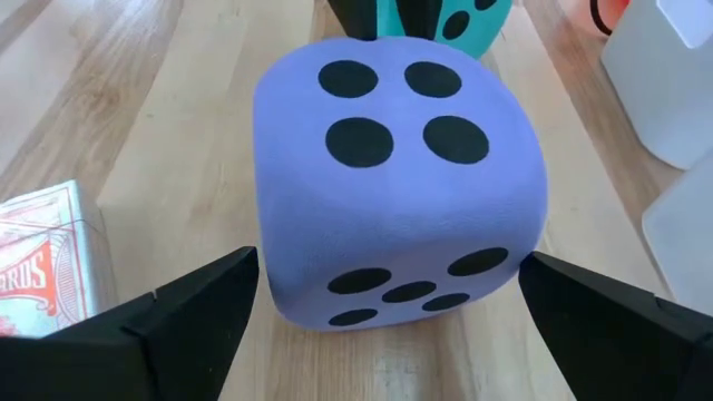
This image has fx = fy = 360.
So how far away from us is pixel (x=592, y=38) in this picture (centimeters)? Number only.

28.6

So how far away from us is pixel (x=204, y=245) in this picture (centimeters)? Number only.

15.8

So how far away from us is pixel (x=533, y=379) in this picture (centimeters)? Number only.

13.9

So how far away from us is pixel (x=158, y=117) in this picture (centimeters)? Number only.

19.7

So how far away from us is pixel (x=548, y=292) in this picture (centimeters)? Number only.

9.3

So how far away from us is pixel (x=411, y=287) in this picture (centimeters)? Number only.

10.5

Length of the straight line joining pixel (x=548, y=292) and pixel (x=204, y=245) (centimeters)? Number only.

13.3

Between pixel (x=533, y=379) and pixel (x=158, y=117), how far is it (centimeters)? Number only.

21.9

